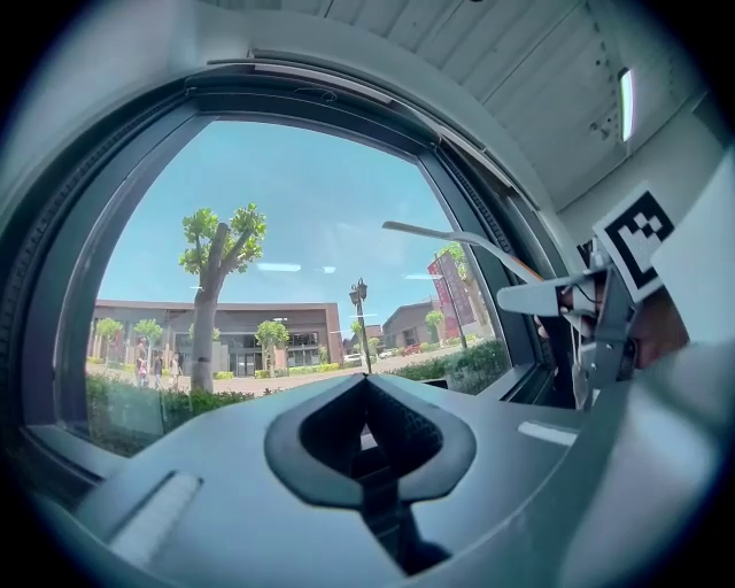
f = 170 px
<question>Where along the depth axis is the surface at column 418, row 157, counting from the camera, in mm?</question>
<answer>563</answer>
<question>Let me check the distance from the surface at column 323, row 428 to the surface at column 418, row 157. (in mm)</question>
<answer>786</answer>
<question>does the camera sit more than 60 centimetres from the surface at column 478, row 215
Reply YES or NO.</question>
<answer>NO.</answer>
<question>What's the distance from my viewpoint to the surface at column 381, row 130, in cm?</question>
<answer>43.3</answer>
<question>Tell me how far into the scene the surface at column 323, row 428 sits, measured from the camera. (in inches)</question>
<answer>2.5</answer>
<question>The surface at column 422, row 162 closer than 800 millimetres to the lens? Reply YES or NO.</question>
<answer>YES.</answer>
